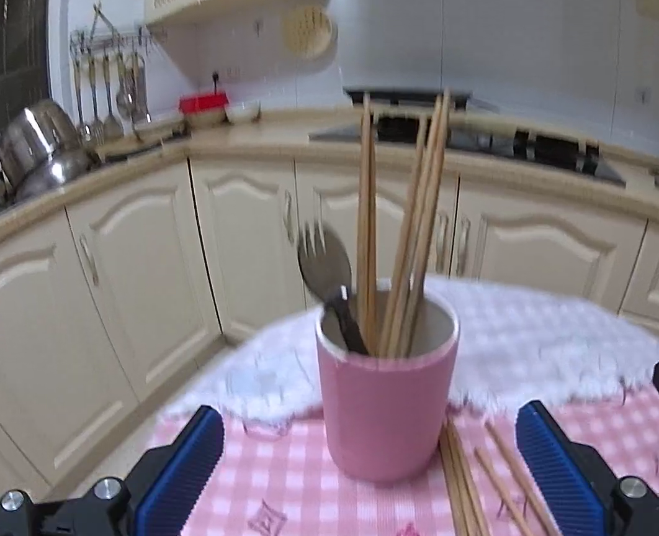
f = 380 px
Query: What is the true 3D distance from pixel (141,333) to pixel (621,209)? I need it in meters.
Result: 1.297 meters
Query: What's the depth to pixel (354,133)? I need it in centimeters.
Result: 100.0 centimeters
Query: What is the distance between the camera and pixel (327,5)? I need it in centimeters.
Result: 123.5 centimeters
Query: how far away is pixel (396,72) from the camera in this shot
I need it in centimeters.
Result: 124.2 centimeters
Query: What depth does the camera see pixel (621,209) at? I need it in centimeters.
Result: 58.0 centimeters
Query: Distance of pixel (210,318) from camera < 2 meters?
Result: yes
